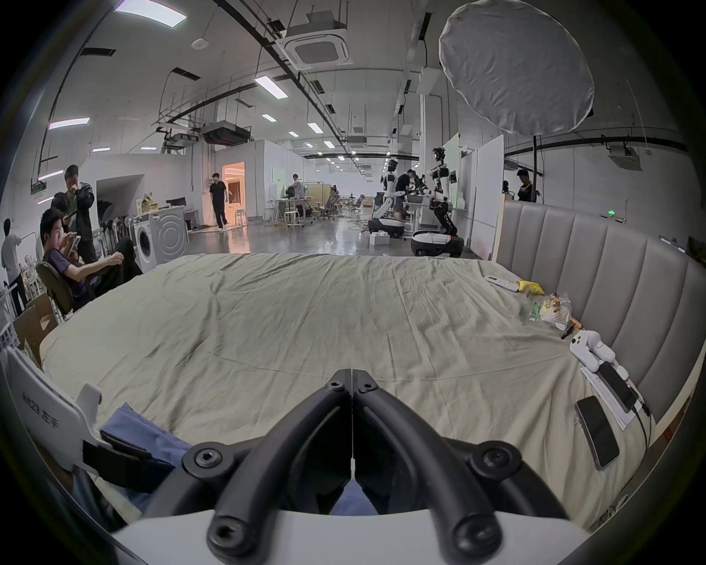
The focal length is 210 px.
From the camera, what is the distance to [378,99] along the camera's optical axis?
200.51 inches

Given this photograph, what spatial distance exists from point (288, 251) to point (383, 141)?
5.890 meters

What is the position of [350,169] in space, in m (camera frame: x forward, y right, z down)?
(6.556, -0.090, -3.898)

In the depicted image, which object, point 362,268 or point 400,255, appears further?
point 400,255

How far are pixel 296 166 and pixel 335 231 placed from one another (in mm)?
3763

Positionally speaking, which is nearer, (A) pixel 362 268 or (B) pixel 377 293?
(B) pixel 377 293

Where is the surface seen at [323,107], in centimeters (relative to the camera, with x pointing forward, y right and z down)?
(537.7, -101.7, -589.4)

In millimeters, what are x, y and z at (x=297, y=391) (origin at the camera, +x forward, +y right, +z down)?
(298, -90, 174)

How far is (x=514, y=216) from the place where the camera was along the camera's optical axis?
2.572 feet

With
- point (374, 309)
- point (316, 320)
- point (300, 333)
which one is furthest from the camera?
point (374, 309)

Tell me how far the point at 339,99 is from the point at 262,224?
5020 millimetres

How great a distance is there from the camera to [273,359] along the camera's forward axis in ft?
1.176

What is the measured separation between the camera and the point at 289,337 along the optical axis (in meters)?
0.424

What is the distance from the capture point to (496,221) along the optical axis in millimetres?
2176

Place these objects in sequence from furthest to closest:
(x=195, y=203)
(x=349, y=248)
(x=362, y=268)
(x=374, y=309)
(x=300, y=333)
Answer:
1. (x=195, y=203)
2. (x=349, y=248)
3. (x=362, y=268)
4. (x=374, y=309)
5. (x=300, y=333)

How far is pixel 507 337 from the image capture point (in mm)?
405

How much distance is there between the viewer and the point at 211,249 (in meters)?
3.552

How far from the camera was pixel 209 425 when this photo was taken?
209 millimetres

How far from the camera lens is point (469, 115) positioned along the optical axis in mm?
4539

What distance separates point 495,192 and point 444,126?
402.4 centimetres

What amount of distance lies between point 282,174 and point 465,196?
250.29 inches

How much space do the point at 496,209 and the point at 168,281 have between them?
10.374ft
